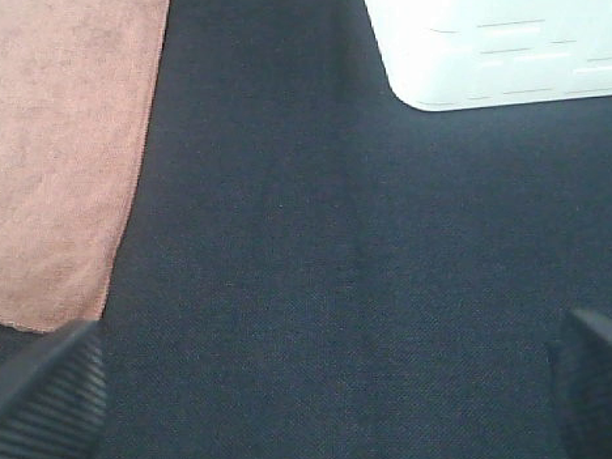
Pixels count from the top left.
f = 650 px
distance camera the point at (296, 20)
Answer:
around 55.2 centimeters
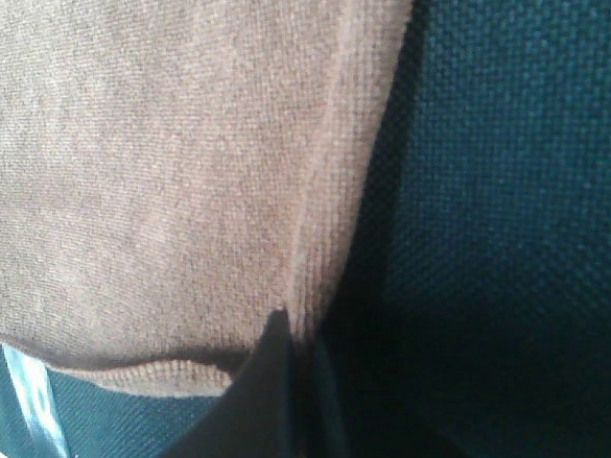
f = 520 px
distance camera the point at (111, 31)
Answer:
around 14.2 centimeters
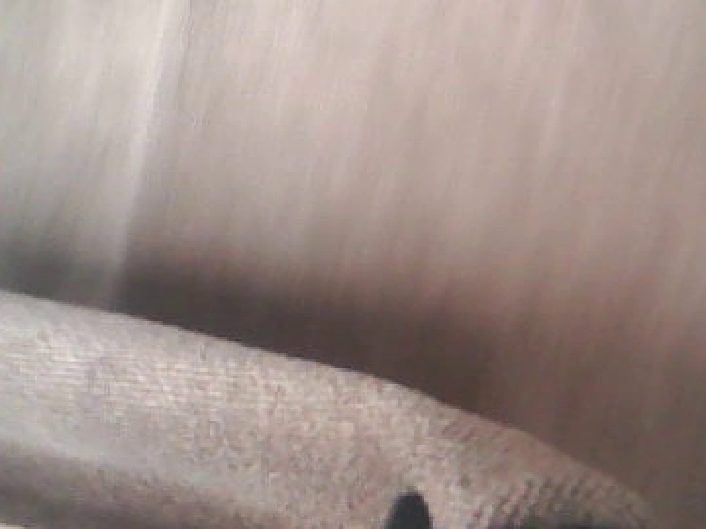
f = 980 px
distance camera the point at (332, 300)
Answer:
around 27.2 centimeters
